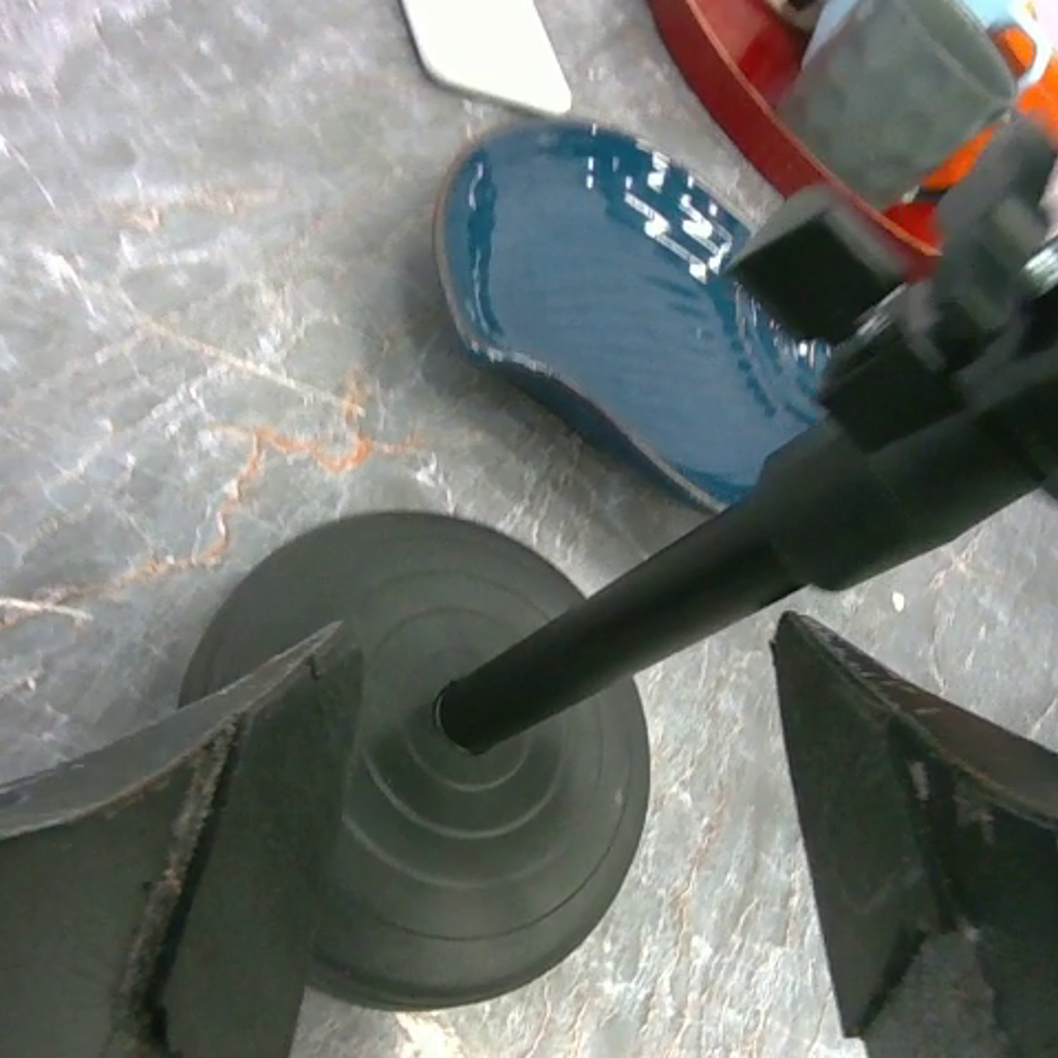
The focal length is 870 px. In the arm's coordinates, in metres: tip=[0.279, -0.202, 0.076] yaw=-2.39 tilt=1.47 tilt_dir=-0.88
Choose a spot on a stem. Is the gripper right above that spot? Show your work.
Stem: pixel (726, 578)
Where the gripper would land: (571, 640)
Offset right in the image ≈ 0.006 m
Offset up in the image ≈ -0.002 m
Image right, in the arm's axes = (cos(yaw), sin(yaw)) = (cos(-2.39), sin(-2.39)) = (-0.731, -0.683)
Image up, in the arm's axes = (-sin(yaw), cos(yaw)) = (0.683, -0.731)
Move = offset right × image right + offset up × image up = 0.006 × (-0.731, -0.683) + (-0.002) × (0.683, -0.731) = (-0.006, -0.003) m
Target = tip + move = (0.279, -0.202) + (-0.006, -0.003) = (0.273, -0.205) m
Length of the move = √((-0.006)² + (-0.003)²) = 0.007 m
Lined up (within 0.02 m)? 0.007 < 0.02, so yes
